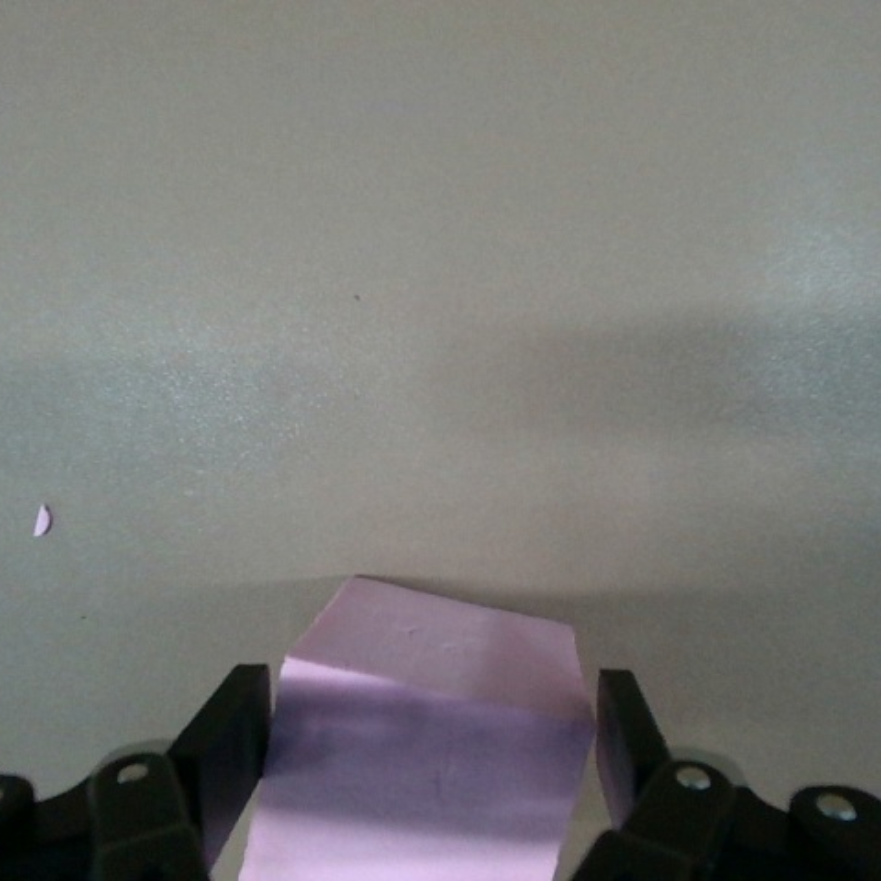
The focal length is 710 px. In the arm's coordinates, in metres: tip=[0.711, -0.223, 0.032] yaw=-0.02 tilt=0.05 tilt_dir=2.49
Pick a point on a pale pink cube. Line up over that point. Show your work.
Pale pink cube: pixel (424, 755)
Spot straight below the gripper: (432, 717)
Gap right in the image ≈ 0.000 m
Gap up in the image ≈ 0.000 m
Image right, in the arm's axes = (cos(yaw), sin(yaw)) = (cos(-0.02), sin(-0.02)) = (1.000, -0.020)
Image up, in the arm's axes = (-sin(yaw), cos(yaw)) = (0.020, 1.000)
Move = gap right × image right + gap up × image up = 0.000 × (1.000, -0.020) + 0.000 × (0.020, 1.000) = (0.000, 0.000) m
New position = tip + move = (0.711, -0.223) + (0.000, 0.000) = (0.711, -0.223) m
Length of the move = √(0.000² + 0.000²) = 0.000 m
Lined up before moving (within 0.02 m)? 0.000 < 0.02, so yes
